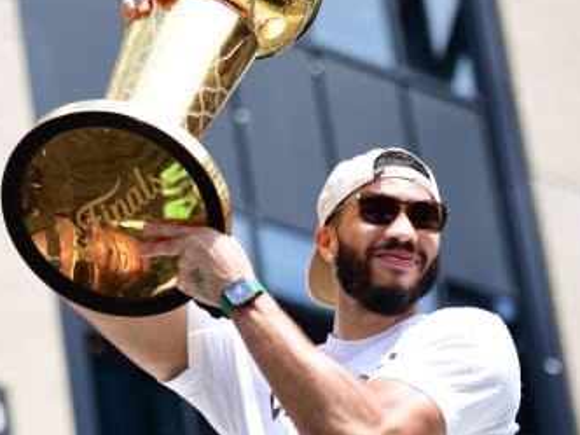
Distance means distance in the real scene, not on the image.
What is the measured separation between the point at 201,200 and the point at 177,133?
0.16 metres

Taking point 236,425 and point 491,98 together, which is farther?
point 491,98

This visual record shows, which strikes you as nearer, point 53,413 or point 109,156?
point 109,156

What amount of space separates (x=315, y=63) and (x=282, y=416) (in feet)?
39.7

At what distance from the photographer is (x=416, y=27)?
17882 millimetres

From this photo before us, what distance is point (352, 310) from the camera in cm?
477

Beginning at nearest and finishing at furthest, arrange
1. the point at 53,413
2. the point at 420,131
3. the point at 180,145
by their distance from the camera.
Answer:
the point at 180,145 < the point at 53,413 < the point at 420,131

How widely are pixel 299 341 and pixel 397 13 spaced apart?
13.5m

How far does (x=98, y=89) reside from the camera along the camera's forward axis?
1458 centimetres

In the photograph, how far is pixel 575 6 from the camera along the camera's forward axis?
19889mm

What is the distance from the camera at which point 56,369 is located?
13.4 m

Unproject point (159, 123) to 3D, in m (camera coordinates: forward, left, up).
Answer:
(4.10, 0.22, 0.16)

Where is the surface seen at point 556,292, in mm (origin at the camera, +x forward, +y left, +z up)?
(18199, -1969, -555)

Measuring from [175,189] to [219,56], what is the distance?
41 centimetres

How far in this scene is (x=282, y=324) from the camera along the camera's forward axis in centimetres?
423

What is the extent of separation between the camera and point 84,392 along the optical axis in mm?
13558

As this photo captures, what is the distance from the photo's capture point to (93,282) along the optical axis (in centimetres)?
430

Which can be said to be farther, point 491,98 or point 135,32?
point 491,98

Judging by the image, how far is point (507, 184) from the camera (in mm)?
18167

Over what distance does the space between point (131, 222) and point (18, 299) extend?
9243mm

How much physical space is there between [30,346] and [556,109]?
22.5 feet

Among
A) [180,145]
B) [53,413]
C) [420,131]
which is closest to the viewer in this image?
[180,145]

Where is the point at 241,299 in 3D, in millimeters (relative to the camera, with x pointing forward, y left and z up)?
(4217, 82, -141)
